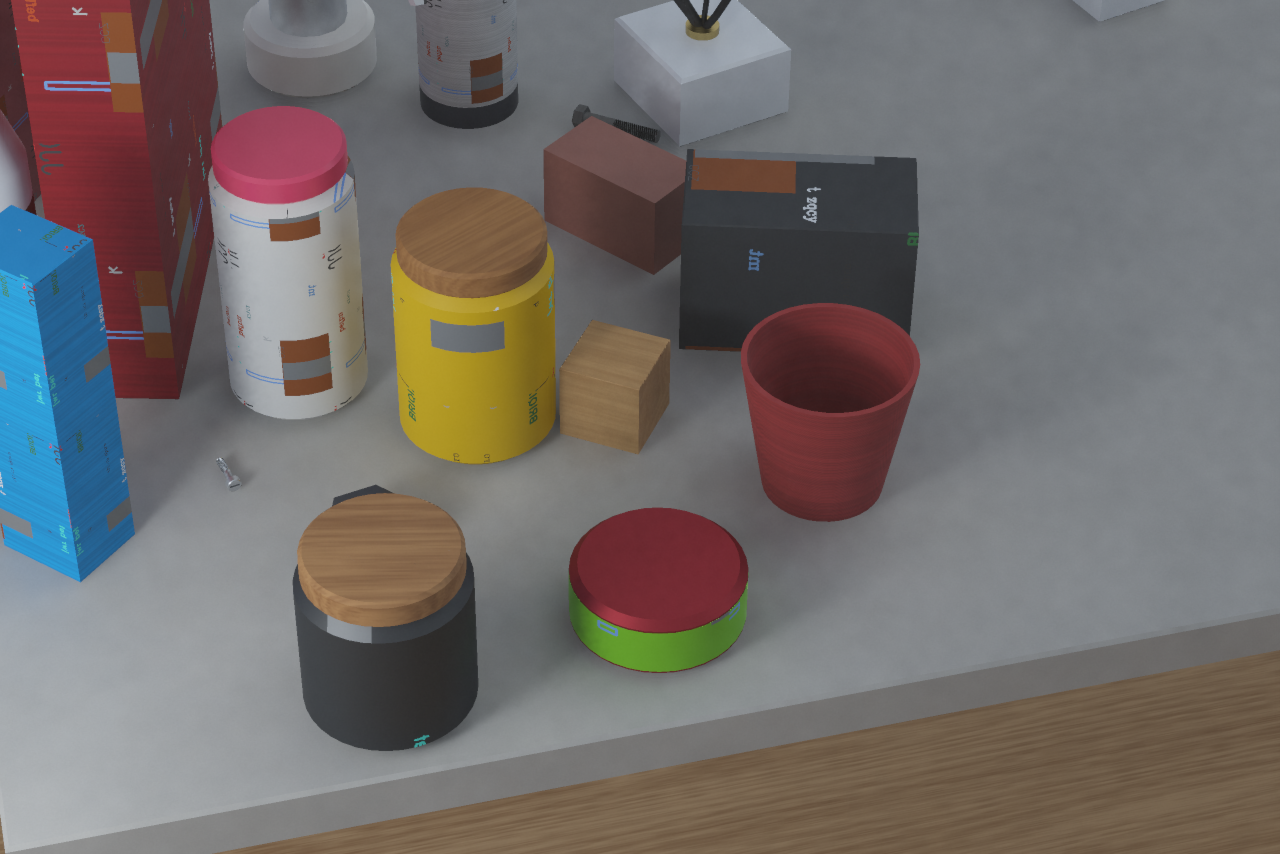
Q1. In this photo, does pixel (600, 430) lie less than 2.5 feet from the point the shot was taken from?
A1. no

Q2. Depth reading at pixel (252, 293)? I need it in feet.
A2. 4.7 feet

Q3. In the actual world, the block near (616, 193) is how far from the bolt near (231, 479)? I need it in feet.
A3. 0.9 feet

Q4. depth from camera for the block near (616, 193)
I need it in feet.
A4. 5.2 feet

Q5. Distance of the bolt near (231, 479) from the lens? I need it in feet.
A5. 4.7 feet

